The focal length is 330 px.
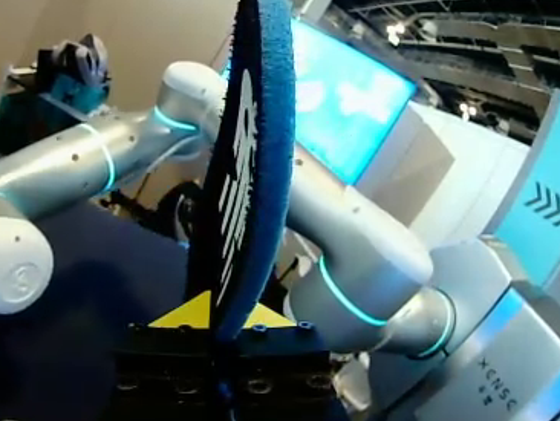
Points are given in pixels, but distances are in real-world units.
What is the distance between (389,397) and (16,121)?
2340mm

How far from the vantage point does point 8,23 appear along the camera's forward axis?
56.72 inches

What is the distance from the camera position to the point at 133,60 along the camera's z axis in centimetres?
193.9

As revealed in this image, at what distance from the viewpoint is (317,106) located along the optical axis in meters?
1.699

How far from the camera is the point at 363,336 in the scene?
362 mm

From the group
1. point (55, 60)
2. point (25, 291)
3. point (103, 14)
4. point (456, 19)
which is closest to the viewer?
point (25, 291)

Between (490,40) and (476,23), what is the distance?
52.9 cm

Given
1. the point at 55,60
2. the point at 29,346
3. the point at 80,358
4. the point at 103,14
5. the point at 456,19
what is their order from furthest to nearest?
the point at 456,19, the point at 103,14, the point at 55,60, the point at 80,358, the point at 29,346

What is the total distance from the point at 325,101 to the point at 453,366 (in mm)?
1505

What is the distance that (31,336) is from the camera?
45.8 centimetres

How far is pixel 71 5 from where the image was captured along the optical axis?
5.504 feet

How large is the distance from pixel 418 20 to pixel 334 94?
548.2 cm

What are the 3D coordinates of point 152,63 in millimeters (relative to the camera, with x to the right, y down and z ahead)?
(-877, -1023, 1968)

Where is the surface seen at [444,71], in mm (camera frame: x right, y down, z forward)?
(3710, -2824, 5936)

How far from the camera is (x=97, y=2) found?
1718 mm

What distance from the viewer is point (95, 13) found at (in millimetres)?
1747

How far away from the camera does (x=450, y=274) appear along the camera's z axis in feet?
1.721

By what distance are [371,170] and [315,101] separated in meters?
0.893

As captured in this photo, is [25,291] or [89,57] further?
[89,57]

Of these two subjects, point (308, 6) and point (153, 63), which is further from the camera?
point (308, 6)

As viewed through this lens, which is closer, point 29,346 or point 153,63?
point 29,346

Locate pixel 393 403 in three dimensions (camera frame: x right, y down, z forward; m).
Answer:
(0.224, 0.359, 0.499)

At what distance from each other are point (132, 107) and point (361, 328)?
2.234 m
